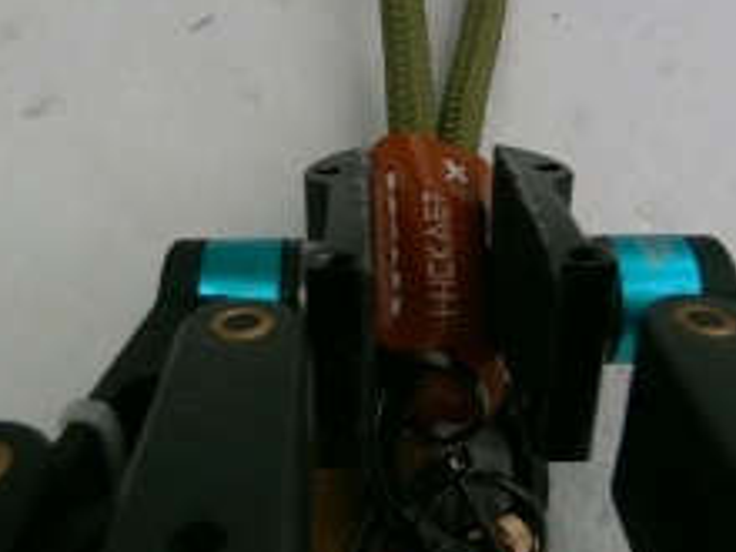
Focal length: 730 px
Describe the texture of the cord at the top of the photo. The cord has a braided, woven texture.
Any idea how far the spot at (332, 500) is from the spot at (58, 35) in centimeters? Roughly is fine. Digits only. 10
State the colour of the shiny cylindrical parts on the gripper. They are a bright turquoise blue.
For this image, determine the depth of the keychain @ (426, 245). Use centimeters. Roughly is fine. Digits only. 8
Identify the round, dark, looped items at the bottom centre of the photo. They are dark metal key rings.
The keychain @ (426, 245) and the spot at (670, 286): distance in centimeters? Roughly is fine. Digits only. 3
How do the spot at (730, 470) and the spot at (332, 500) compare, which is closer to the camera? spot at (730, 470)
